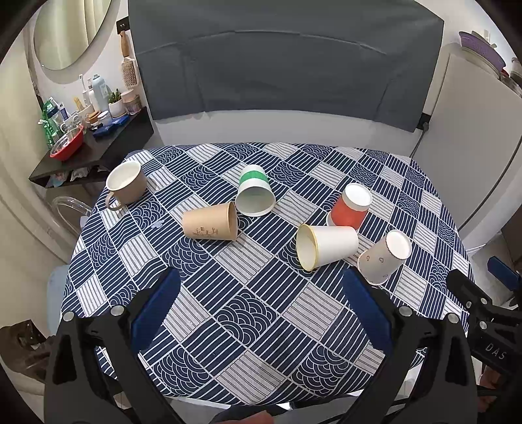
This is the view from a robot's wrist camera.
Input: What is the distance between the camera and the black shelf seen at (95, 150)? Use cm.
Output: 46.4cm from the camera.
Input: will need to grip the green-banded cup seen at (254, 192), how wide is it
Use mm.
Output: The green-banded cup seen at (254, 192): about 63mm.
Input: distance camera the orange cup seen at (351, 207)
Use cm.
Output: Depth: 30.6cm.
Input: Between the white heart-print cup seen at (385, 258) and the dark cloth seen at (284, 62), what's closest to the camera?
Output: Pretty sure it's the white heart-print cup.
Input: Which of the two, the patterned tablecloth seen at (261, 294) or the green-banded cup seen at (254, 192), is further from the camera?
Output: The green-banded cup is further away.
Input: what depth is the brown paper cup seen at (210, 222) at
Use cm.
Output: 31.1cm.
